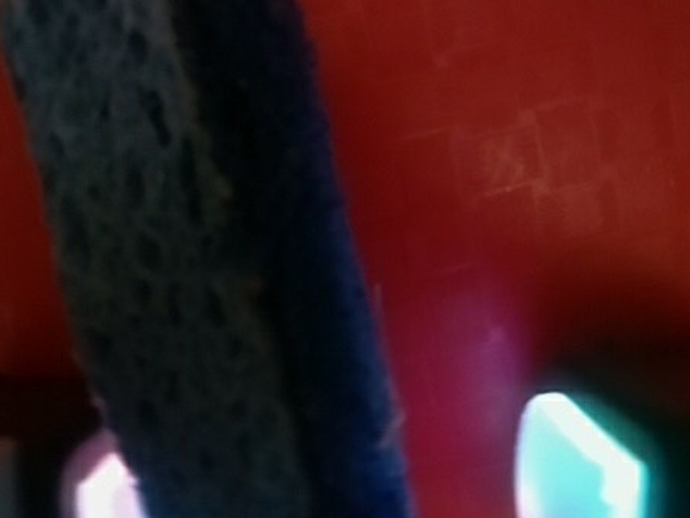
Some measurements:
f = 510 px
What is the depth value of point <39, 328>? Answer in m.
Estimated at 0.076 metres.

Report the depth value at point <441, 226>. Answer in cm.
About 7.3 centimetres from the camera.

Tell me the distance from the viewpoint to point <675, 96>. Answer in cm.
The depth is 6.9 centimetres.

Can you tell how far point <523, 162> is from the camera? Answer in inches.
Approximately 2.8 inches.

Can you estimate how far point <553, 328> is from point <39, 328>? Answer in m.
That's roughly 0.079 metres.

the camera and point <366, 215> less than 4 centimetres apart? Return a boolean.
false

